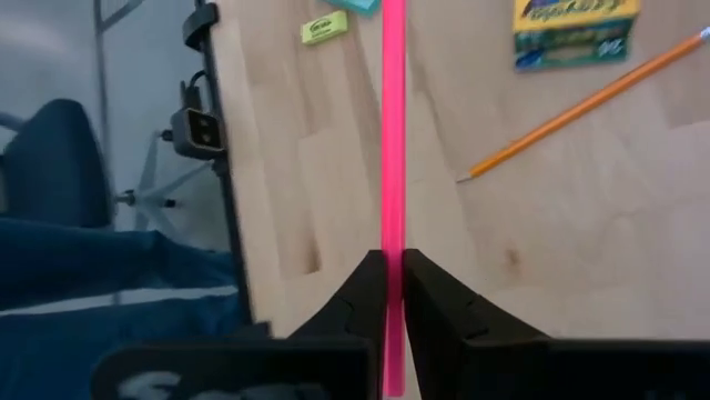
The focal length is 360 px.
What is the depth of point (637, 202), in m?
0.234
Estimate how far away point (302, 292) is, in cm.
34.6
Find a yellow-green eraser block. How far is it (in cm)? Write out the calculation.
Pixel: (324, 28)
Edges: (302, 36), (346, 19)
Size in the image = √((346 - 302)² + (36 - 19)²) = 47 px
Real size ≈ 4.8 cm
Distance = focal length · real size / size in the image = 360 · 4.8 / 47 = 36.8 cm
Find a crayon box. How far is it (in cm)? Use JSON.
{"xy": [572, 32], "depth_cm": 24.0}
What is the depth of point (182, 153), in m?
0.372
